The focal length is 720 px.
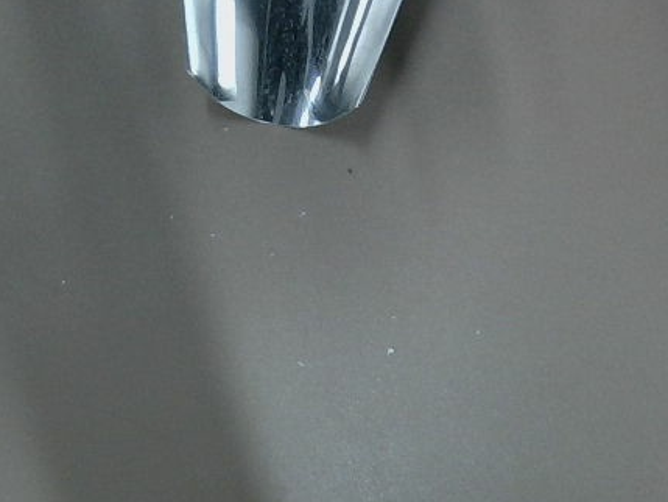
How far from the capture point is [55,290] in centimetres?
30.9

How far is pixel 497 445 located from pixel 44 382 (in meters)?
0.201

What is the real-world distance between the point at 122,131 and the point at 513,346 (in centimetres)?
19.2

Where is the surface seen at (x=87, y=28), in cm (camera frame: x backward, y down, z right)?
(-29.5, -9.2, -10.2)

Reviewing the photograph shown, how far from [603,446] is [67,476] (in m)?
0.237

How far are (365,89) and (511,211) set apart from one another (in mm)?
84

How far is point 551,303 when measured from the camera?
0.314 metres

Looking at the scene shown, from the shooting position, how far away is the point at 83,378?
12.39 inches

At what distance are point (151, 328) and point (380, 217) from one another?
0.110 meters

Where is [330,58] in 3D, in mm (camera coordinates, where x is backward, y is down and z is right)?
(-278, -75, -1)

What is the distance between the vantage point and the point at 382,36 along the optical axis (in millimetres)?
272

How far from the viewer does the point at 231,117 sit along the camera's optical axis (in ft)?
0.989

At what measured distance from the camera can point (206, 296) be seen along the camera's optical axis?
1.021ft

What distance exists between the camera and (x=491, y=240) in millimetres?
310

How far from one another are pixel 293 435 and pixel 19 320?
5.08 inches

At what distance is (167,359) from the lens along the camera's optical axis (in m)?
0.314

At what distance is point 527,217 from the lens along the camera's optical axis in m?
0.309

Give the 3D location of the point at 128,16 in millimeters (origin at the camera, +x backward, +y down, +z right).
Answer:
(-295, -97, -85)
